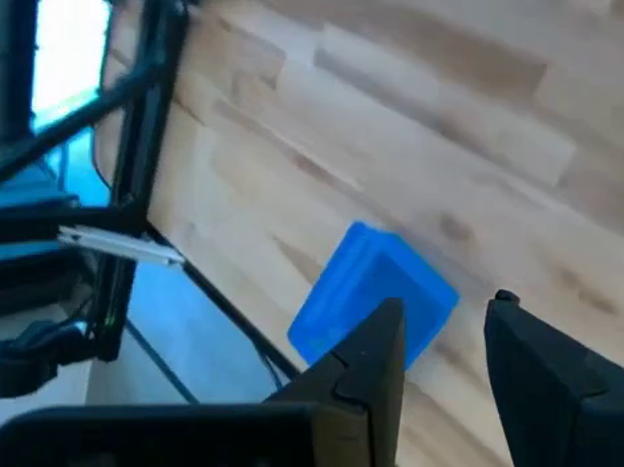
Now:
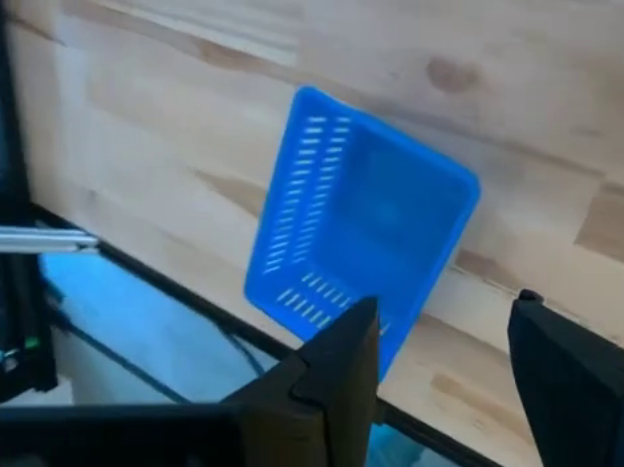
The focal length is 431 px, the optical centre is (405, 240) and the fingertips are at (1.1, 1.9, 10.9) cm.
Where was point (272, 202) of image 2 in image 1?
[323, 278]
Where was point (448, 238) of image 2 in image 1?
[433, 327]
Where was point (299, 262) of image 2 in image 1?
[329, 321]
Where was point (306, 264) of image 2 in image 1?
[333, 324]
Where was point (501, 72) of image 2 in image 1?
[486, 237]
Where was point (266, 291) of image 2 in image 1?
[302, 336]
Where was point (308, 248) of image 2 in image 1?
[336, 314]
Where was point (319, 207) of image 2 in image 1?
[350, 289]
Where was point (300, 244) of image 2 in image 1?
[332, 311]
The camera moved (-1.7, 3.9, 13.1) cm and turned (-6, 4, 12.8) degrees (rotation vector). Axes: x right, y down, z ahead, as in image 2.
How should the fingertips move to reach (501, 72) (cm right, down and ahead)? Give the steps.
Same point in image 1: (486, 237)
Lens distortion: small
With the camera's turn undone = (486, 237) rotated by (6, -4, -12.8) degrees = (448, 178)
Shift in y = 178 - 72 = 106 px
Pixels from centre = 178 - 240 = -62 px
Depth = (focal length · move down - pixels from centre · move ahead) / shift = (431 · 3.9 - (-62) · 13.1) / 106 = (1680.9 - (-812.2)) / 106 = 2493.1 / 106 = 23.5 cm
Right of the camera = (x - centre x) · depth / focal length = (501 - 405) · 23.5 / 431 = 5.2 cm
Down from the camera = (y - centre y) · depth / focal length = (72 - 240) · 23.5 / 431 = -9.2 cm
From the fingertips = (right, down, depth) - fingertips = (5.2, -9.2, 23.5) - (1.1, 1.9, 10.9) = (4.1, -11.1, 12.6) cm
Between the fingers? no
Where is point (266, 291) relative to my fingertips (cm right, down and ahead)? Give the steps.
Same point in image 1: (302, 336)
Lens distortion: small
With the camera's turn undone = (302, 336) rotated by (6, -4, -12.8) degrees = (291, 315)
Shift in x = 291 - 266 = 25 px
Pixels from centre = 291 - 405 = -114 px
Depth = (focal length · move right - pixels from centre · move ahead) / shift = (431 · (-1.7) - (-114) · 13.1) / 25 = (-732.7 - (-1493.4)) / 25 = 760.7 / 25 = 30.4 cm
Right of the camera = (x - centre x) · depth / focal length = (266 - 405) · 30.4 / 431 = -9.8 cm
Down from the camera = (y - centre y) · depth / focal length = (291 - 240) · 30.4 / 431 = 3.6 cm
From the fingertips = (right, down, depth) - fingertips = (-9.8, 3.6, 30.4) - (1.1, 1.9, 10.9) = (-10.9, 1.7, 19.5) cm
Between the fingers? no
